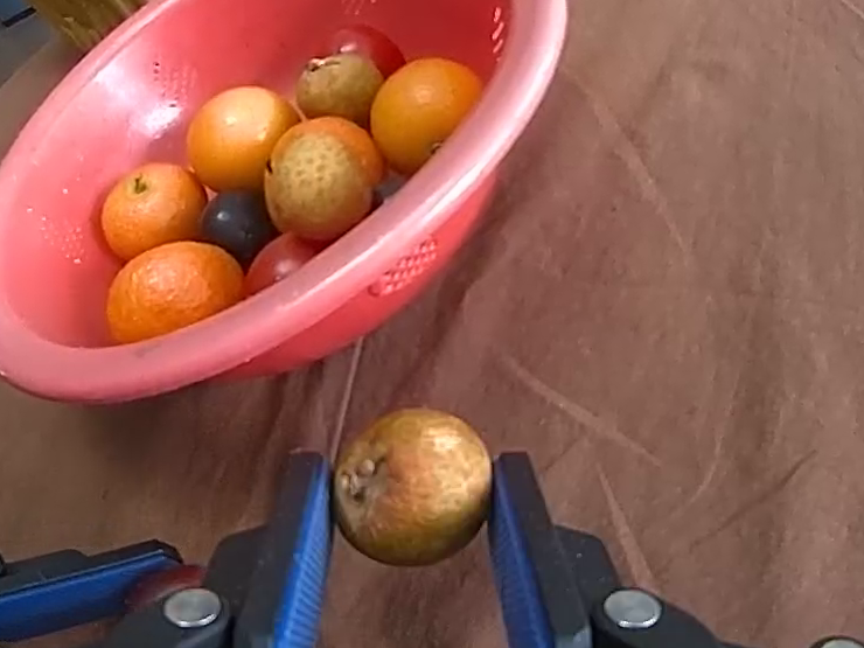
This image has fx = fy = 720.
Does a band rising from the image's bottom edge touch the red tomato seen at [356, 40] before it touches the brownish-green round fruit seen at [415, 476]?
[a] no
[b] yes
[a]

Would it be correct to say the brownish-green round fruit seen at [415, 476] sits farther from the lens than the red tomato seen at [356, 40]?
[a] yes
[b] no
[b]

